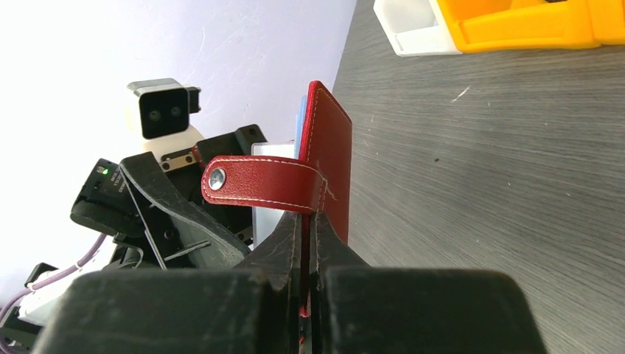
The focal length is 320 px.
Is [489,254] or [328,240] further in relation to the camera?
[489,254]

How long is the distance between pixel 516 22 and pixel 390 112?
0.230m

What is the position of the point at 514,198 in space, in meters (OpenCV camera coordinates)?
(0.152, 0.016, 0.240)

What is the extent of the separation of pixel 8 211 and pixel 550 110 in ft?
3.102

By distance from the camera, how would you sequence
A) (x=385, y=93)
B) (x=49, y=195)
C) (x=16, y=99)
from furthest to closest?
(x=49, y=195)
(x=16, y=99)
(x=385, y=93)

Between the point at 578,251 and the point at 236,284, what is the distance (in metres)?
0.234

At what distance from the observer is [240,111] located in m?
0.740

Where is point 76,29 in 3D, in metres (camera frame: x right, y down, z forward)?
(-0.471, -0.293, 0.624)

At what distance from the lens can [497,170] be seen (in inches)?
10.21

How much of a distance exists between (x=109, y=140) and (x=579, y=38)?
2.576 feet

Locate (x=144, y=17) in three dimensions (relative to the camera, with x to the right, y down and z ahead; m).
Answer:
(-0.347, -0.329, 0.646)

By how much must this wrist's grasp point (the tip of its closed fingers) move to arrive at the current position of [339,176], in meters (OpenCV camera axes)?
(0.015, -0.018, 0.009)

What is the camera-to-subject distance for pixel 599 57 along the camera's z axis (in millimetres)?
203

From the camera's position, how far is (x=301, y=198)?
0.121m

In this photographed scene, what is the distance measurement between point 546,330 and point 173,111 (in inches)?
12.31

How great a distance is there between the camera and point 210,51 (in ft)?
2.271

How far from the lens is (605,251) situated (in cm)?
18.0

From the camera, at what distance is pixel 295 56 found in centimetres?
73.7

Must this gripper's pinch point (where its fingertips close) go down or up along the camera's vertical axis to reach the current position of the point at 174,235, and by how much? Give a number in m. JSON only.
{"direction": "down", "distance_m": 0.023}

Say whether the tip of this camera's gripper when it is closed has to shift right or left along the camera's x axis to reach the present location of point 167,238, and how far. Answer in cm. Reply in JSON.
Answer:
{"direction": "left", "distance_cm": 9.8}

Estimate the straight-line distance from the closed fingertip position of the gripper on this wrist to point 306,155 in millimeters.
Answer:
30

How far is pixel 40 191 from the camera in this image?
2.231 ft

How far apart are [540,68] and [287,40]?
584mm

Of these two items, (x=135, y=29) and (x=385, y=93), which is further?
(x=135, y=29)

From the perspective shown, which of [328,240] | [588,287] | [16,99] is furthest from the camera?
[16,99]

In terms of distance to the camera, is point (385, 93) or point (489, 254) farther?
point (385, 93)

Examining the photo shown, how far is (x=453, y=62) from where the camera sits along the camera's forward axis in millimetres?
338
